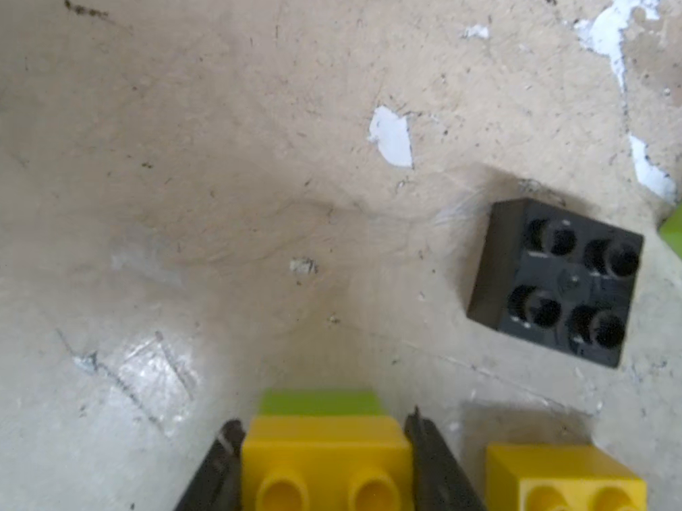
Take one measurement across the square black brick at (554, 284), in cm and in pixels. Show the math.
Physical span ~ 3.1 cm
Endpoints: (535, 344), (578, 214)
Apparent span = sqrt((578 - 535)**2 + (344 - 214)**2) = 137 px
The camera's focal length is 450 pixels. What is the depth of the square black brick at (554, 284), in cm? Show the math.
Depth = focal length * physical span / apparent span = 450 * 3.1 / 137 = 10.2 cm
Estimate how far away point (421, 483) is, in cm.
7.7
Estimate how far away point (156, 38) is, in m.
0.13
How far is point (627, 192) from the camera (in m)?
0.13
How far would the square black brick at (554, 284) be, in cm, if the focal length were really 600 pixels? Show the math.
Depth = focal length * physical span / apparent span = 600 * 3.1 / 137 = 13.6 cm
